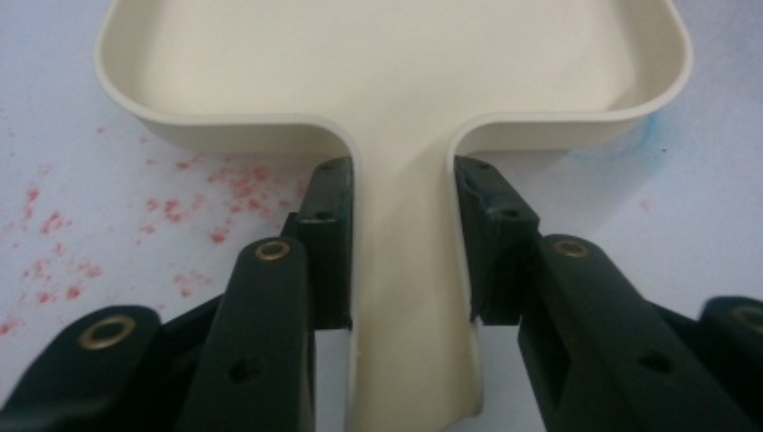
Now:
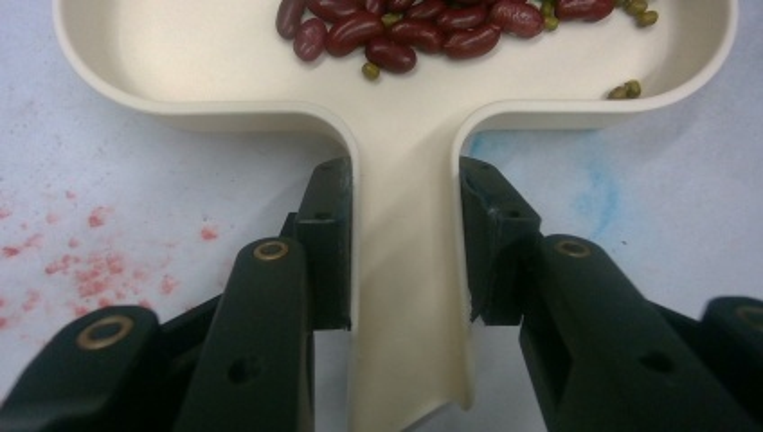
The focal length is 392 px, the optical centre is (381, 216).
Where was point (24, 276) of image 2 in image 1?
[191, 185]
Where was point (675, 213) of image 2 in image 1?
[704, 128]
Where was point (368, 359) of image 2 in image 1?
moved
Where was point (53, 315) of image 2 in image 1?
[213, 214]
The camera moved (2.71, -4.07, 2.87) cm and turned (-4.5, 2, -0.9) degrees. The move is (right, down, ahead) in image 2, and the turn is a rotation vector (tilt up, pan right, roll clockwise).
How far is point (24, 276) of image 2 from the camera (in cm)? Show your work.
Same point in image 1: (191, 185)
Lens distortion: small
Without the rotation = (191, 185) rotated by (4.5, -2, 0.9) degrees = (173, 150)
Shift in x = 173 - 24 = 149 px
Pixels from centre = 173 - 381 = -208 px
Depth = (focal length * move right - pixels from centre * move ahead) / shift = (392 * 2.71 - (-208) * 2.87) / 149 = (1062.32 - (-596.96)) / 149 = 1659.28 / 149 = 11.1 cm
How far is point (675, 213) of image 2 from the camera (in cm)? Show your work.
Same point in image 1: (704, 128)
Lens distortion: small
Without the rotation = (704, 128) rotated by (4.5, -2, 0.9) degrees = (689, 103)
Shift in y = 103 - 213 = -110 px
Pixels from centre = 103 - 216 = -113 px
Depth = (focal length * move down - pixels from centre * move ahead) / shift = (392 * (-4.07) - (-113) * 2.87) / (-110) = (-1595.44 - (-324.31)) / (-110) = -1271.13 / (-110) = 11.6 cm
